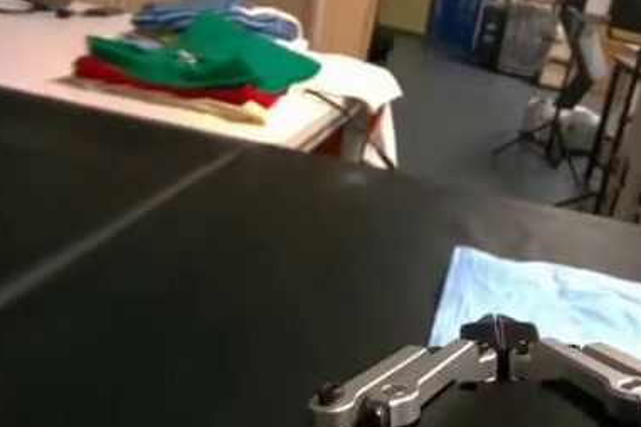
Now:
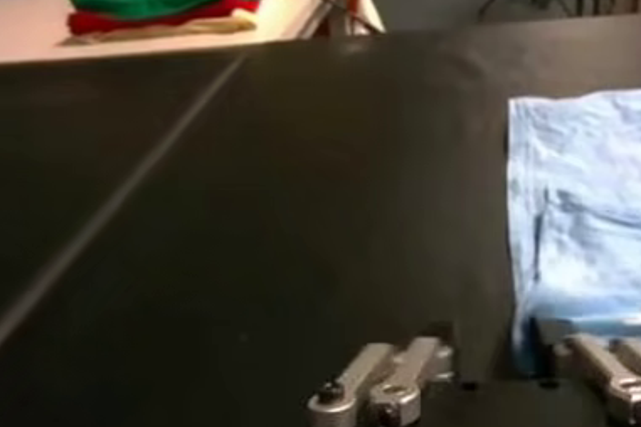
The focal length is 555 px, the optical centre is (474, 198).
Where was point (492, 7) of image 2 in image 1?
[506, 151]
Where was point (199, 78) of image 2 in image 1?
[186, 160]
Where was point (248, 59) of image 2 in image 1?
[241, 156]
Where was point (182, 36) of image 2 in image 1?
[185, 110]
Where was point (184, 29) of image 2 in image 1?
[190, 104]
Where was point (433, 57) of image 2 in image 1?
[432, 216]
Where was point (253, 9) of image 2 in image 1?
[267, 105]
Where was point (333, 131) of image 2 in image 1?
[295, 277]
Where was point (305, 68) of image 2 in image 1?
[295, 186]
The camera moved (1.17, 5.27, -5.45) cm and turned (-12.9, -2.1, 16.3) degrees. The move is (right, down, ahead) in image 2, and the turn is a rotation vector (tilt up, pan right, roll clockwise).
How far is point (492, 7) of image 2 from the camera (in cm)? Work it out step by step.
Same point in image 1: (506, 151)
Lens distortion: small
Corrected for the turn = (506, 151) rotated by (12.9, 2.1, -16.3) degrees = (495, 11)
Parallax in y = 11 − 7 = 4 px, too small to triangulate
Estimated depth ≈ 341.8 cm
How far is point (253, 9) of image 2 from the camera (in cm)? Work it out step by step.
Same point in image 1: (267, 105)
Lens distortion: small
Corrected for the turn = (267, 105) rotated by (12.9, 2.1, -16.3) degrees = (243, 37)
Parallax in y = 37 − 9 = 28 px
Pixels from centre = 37 − 198 = -161 px
Depth = (focal length × move down − pixels from centre × move ahead) / parallax = (555 × 5.27 − (-161) × (-5.45)) / 28 = (2924.85 − 877.45) / 28 = 2047.4 / 28 = 73.1 cm
